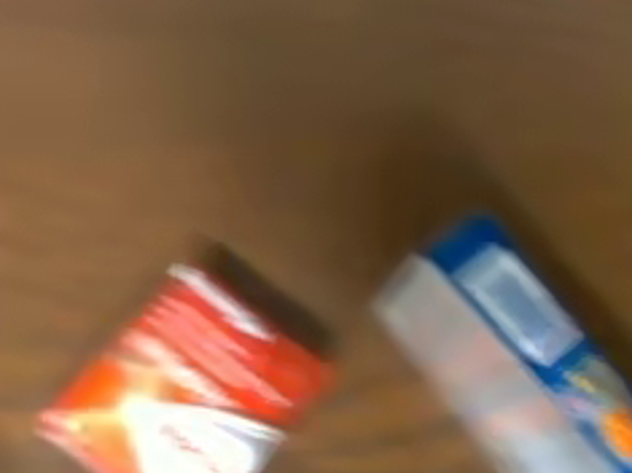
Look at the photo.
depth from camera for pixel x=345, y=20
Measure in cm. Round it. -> 41
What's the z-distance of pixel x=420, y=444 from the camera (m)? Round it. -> 0.36
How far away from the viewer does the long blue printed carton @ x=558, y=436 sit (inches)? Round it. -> 11
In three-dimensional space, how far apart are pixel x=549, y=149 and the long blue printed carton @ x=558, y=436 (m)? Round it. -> 0.17
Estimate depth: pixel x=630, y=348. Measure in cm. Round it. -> 38
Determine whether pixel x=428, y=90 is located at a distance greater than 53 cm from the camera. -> Nope.
